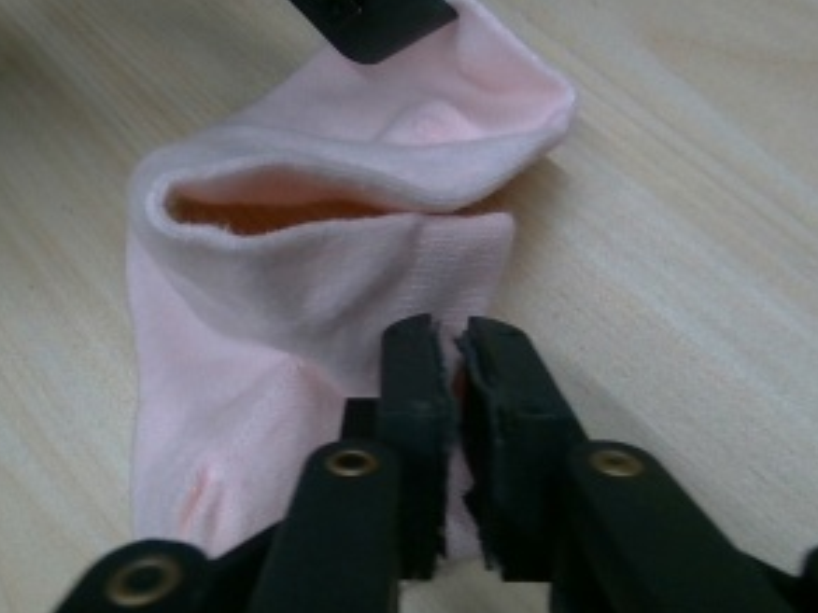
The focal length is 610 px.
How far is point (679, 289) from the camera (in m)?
0.122
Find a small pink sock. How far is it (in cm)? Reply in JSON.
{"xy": [295, 250], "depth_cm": 9.3}
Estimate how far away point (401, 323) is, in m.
0.099
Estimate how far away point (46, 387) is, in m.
0.137
